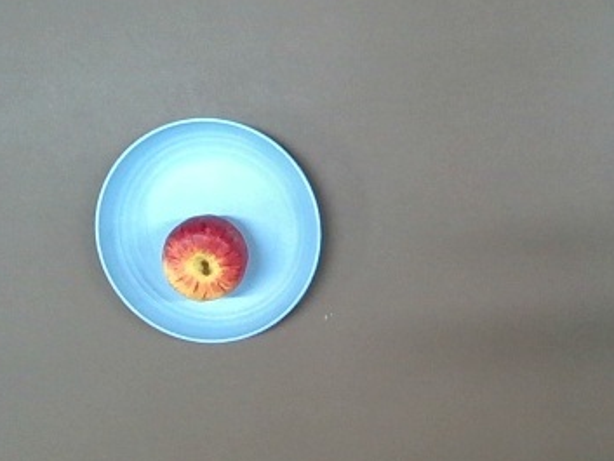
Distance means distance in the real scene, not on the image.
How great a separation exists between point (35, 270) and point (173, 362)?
0.499 ft

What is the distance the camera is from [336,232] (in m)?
0.622

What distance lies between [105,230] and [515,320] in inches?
15.03

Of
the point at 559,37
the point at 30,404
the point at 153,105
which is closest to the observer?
the point at 559,37

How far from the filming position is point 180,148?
2.019ft

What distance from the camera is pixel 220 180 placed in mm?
622

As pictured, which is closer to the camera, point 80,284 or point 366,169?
point 366,169

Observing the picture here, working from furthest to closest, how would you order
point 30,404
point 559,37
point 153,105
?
point 30,404 → point 153,105 → point 559,37

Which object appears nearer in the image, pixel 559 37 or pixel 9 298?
pixel 559 37

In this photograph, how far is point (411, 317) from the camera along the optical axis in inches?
24.53

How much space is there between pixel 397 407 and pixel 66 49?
44.2 centimetres

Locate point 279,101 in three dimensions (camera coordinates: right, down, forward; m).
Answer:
(-0.023, -0.114, 0.615)

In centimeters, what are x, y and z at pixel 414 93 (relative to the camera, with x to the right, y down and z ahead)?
(9.7, -12.2, 60.2)

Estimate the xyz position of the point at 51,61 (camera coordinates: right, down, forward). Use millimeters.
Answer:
(-223, -148, 633)

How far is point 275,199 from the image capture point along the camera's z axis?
617mm

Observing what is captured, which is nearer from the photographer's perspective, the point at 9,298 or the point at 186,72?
the point at 186,72

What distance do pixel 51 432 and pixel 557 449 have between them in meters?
0.492

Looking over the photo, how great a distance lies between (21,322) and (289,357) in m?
0.254

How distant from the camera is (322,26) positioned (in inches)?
23.79

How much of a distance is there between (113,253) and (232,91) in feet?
0.586

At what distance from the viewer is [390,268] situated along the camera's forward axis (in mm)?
620

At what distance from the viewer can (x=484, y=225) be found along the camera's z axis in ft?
1.992

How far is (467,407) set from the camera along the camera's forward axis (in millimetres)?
627
